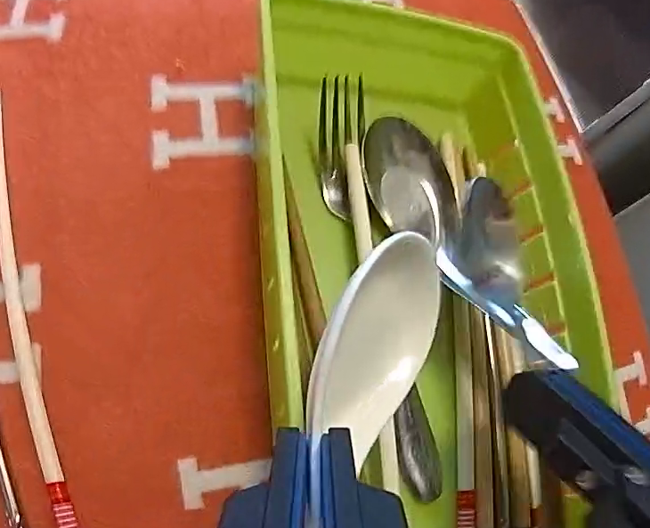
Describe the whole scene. A green plastic basket holding a fork, metal spoons and several chopsticks sits on a red-orange cloth with white letter-like markings. Dark blue gripper fingers at the bottom hold a white spoon in front of the basket. Another chopstick with a red patterned end lies on the cloth to the left.
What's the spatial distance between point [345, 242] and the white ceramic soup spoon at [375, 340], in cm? 7.3
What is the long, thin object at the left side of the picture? A wooden chopstick with a red end
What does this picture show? A robot gripper holds a white spoon over a green plastic basket of cutlery and chopsticks on a red-orange surface.
